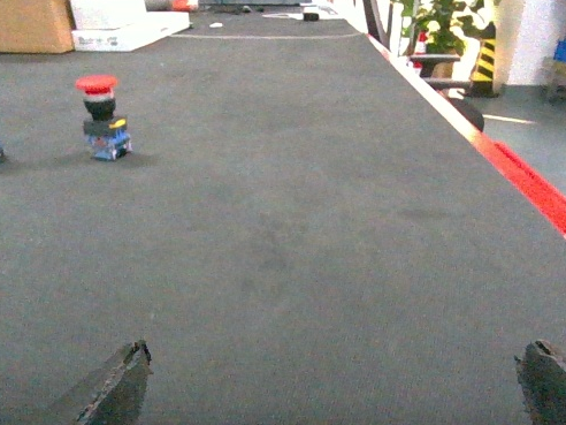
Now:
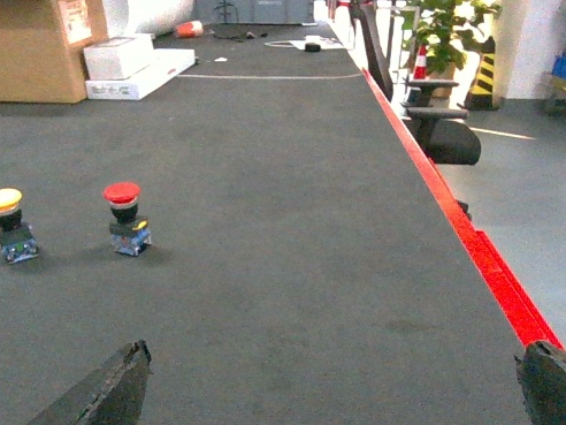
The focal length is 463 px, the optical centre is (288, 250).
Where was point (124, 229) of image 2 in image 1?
[100, 128]
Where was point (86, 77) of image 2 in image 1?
[73, 27]
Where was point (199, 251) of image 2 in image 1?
[185, 157]
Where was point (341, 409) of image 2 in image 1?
[347, 283]
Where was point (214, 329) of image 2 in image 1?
[198, 217]
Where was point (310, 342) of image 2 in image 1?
[309, 227]
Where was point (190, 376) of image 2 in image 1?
[167, 255]
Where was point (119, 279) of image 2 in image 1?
[92, 177]
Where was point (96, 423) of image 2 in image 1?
on the gripper
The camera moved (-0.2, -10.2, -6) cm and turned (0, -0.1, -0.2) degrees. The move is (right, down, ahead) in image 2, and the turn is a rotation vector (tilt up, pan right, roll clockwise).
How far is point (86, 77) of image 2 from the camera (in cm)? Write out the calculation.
Match in image 1: (73, 27)
Lens distortion: small
Corrected for the turn = (73, 27) rotated by (0, 0.1, 0.2) degrees = (75, 26)
Shift in y = 26 - 77 = -51 px
Pixels from centre = 26 - 250 = -224 px
Depth = (focal length × move down - pixels from centre × move ahead) / shift = (463 × (-10.2) - (-224) × (-6)) / (-51) = (-4722.6 - 1344) / (-51) = -6066.6 / (-51) = 119.0 cm
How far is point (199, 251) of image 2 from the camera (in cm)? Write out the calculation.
Match in image 1: (185, 157)
Lens distortion: small
Corrected for the turn = (185, 157) rotated by (0, 0.1, 0.2) degrees = (186, 157)
Shift in y = 157 - 251 = -94 px
Pixels from centre = 157 - 250 = -93 px
Depth = (focal length × move down - pixels from centre × move ahead) / shift = (463 × (-10.2) - (-93) × (-6)) / (-94) = (-4722.6 - 558) / (-94) = -5280.6 / (-94) = 56.2 cm
